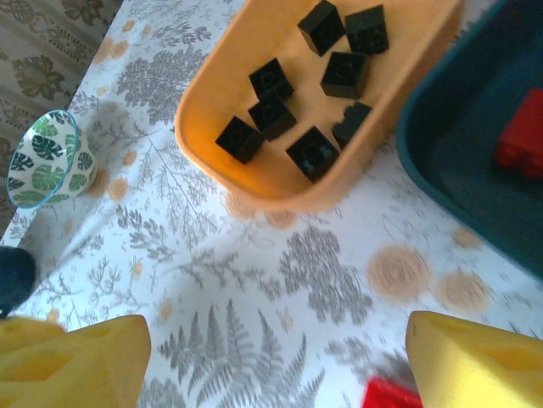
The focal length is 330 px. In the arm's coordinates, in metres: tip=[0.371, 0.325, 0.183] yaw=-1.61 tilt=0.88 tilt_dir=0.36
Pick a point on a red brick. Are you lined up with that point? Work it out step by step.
Red brick: pixel (522, 137)
Spot straight below the gripper: (375, 324)
Error right in the image ~ 0.104 m
Error up in the image ~ 0.104 m
Image right, in the arm's axes = (cos(yaw), sin(yaw)) = (cos(-1.61), sin(-1.61)) = (-0.039, -0.999)
Image up, in the arm's axes = (-sin(yaw), cos(yaw)) = (0.999, -0.039)
Move = error right * image right + error up * image up = 0.104 * (-0.039, -0.999) + 0.104 * (0.999, -0.039) = (0.100, -0.108) m
New position = tip + move = (0.371, 0.325) + (0.100, -0.108) = (0.471, 0.217) m
Length of the move = sqrt(0.100**2 + (-0.108)**2) = 0.147 m
Lined up (within 0.02 m)? 0.147 >= 0.02, so no
